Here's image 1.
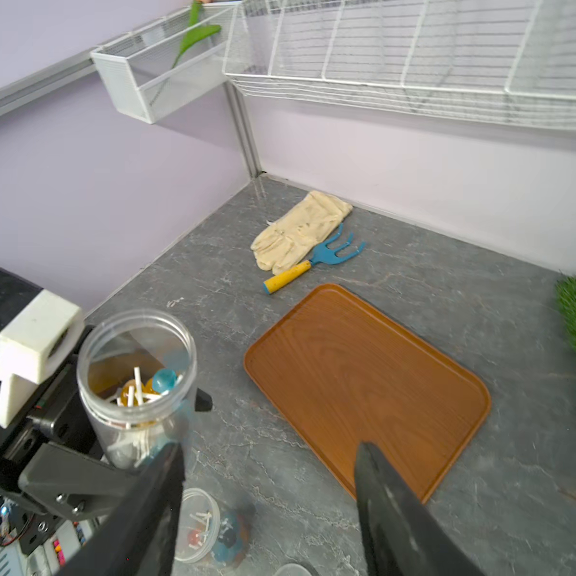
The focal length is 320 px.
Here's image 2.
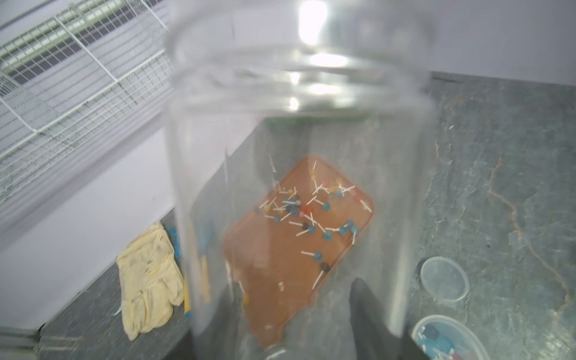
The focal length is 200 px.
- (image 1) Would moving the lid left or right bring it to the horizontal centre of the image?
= right
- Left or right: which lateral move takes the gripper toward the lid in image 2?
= right
